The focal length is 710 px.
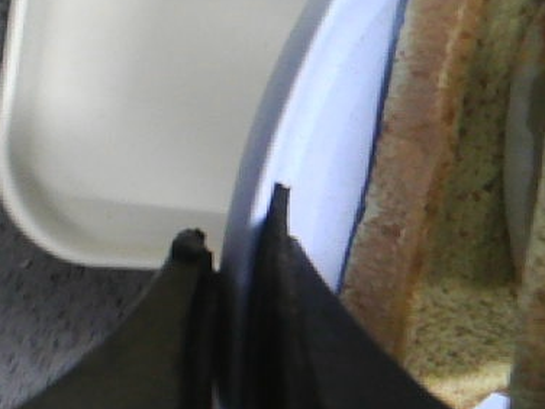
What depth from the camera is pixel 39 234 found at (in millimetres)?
208

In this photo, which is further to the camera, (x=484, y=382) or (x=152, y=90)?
(x=152, y=90)

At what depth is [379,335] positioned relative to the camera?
0.15 m

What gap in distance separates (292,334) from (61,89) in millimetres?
160

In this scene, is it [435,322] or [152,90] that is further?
[152,90]

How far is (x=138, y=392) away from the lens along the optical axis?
0.238 ft

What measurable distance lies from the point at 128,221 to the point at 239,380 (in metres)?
0.13

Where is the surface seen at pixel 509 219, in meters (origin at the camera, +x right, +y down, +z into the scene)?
(0.052, 0.003, 0.160)

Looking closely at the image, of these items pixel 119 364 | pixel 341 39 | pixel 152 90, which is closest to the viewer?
pixel 119 364

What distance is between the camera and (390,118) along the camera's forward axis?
0.501 feet

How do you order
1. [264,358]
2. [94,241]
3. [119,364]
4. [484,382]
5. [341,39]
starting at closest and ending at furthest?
[119,364] < [264,358] < [341,39] < [484,382] < [94,241]

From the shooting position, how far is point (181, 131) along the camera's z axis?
253 mm

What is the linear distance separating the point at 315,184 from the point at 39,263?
0.360ft

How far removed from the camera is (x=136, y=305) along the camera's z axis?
9.4 centimetres

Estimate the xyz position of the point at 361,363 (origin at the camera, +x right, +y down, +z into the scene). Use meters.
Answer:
(0.010, 0.017, 0.082)

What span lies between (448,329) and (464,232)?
21mm

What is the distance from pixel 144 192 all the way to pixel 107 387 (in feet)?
0.56

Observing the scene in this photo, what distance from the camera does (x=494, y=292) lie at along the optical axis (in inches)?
6.43

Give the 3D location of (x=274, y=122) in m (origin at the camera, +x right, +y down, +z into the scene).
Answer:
(0.000, -0.013, 0.112)

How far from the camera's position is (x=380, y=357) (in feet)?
0.28

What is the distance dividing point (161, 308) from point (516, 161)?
0.10 metres

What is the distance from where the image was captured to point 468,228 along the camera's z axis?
154 mm
